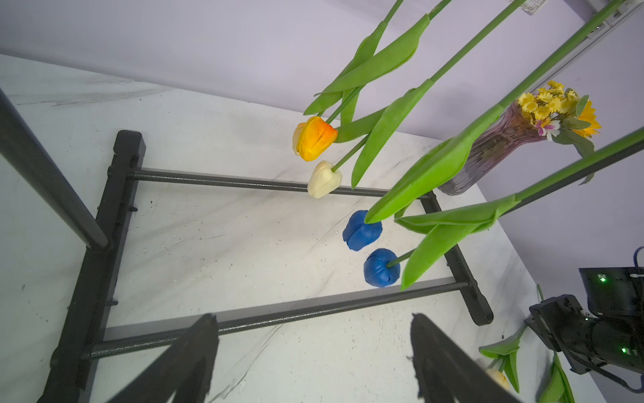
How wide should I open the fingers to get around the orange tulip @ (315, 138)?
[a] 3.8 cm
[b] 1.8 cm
a
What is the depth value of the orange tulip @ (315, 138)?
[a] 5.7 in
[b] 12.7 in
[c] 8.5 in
c
